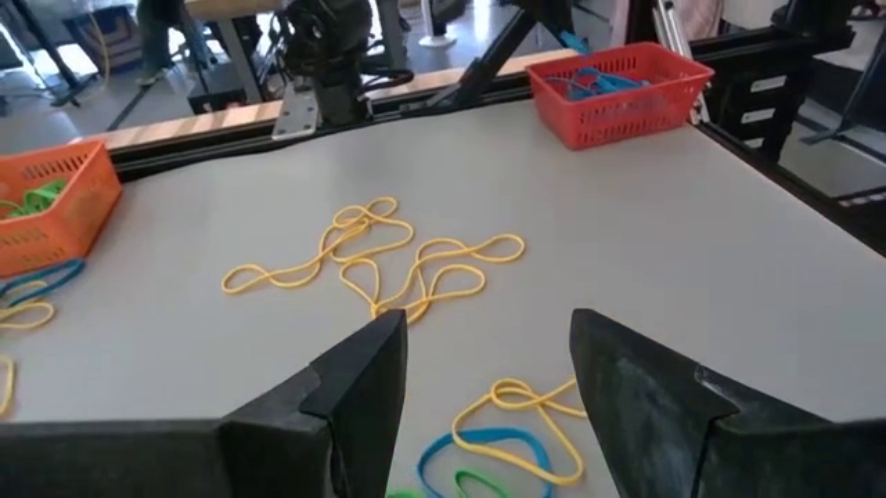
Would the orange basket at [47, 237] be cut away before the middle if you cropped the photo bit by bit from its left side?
yes
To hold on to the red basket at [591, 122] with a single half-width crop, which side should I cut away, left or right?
left
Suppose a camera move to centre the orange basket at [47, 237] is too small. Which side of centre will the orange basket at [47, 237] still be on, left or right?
left
